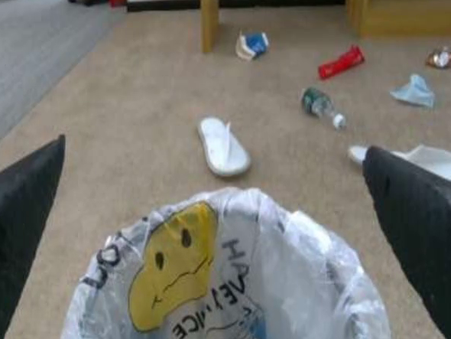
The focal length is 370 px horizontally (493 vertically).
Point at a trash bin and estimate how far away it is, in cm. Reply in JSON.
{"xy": [225, 296], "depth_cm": 41.8}
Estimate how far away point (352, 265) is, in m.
0.31
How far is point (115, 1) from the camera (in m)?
2.37
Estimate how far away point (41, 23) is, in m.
2.24
